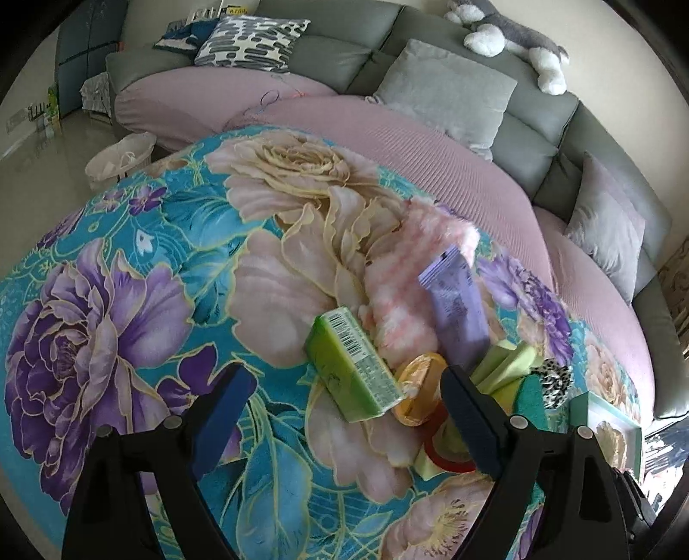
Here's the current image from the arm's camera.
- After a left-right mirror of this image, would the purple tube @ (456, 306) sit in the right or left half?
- Left.
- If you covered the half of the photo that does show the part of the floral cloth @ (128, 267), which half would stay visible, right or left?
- Right.
